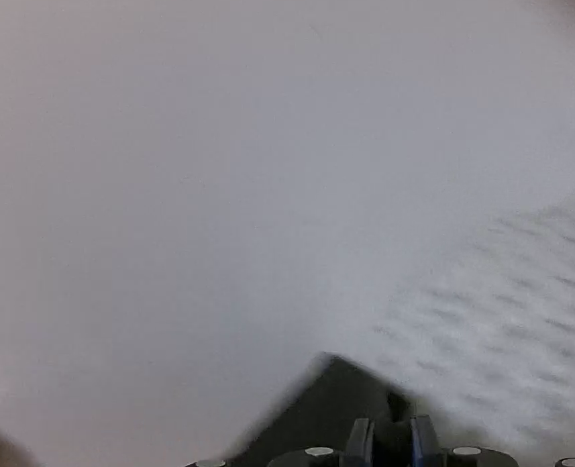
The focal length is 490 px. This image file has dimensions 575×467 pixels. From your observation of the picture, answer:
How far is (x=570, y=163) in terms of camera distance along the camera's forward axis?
1.401 feet

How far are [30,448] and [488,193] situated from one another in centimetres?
44.1

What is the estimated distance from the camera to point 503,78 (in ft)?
1.326

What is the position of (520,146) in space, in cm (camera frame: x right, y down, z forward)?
(20.2, -8.3, 41.5)

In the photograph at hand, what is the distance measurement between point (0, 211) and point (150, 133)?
12.5 centimetres

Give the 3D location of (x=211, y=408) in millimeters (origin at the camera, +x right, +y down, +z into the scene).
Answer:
(-63, 134, 383)

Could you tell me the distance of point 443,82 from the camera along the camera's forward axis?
15.46 inches

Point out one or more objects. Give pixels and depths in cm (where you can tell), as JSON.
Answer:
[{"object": "dark garment", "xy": [333, 398]}, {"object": "white wall", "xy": [180, 130], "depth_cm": 35.5}]

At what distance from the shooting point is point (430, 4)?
382 mm

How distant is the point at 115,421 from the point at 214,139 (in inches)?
8.91

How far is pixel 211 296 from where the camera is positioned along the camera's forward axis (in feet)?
1.223

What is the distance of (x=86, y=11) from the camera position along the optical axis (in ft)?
1.082

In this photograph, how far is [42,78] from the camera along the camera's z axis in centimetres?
33.0

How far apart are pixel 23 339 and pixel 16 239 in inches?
2.92

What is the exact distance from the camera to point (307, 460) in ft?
0.291
